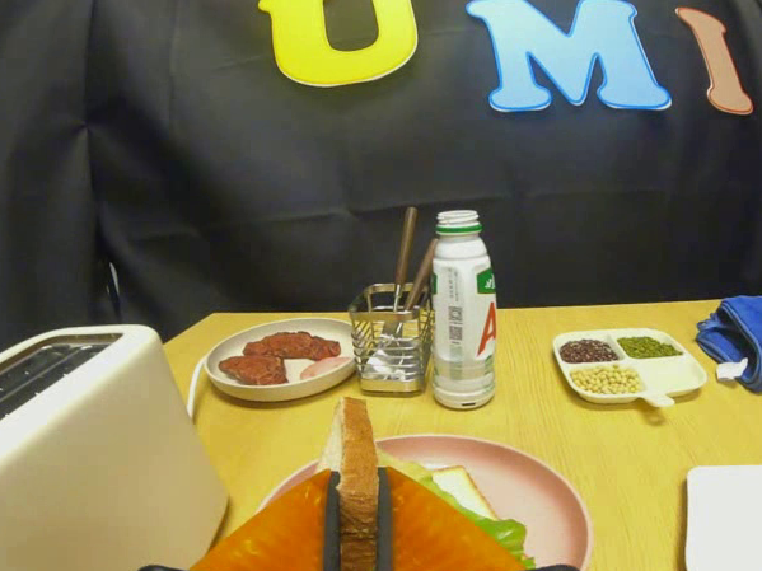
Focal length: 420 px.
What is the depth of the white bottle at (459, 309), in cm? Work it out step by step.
Physical span ~ 5.7 cm
Edge pixels: (433, 309), (496, 309)
Span in the image = 496 - 433 = 63 px
Depth = focal length * physical span / span in the image = 420 * 5.7 / 63 = 38.0 cm
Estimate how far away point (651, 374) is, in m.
0.35
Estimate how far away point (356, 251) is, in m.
0.75
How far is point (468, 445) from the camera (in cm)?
29.6
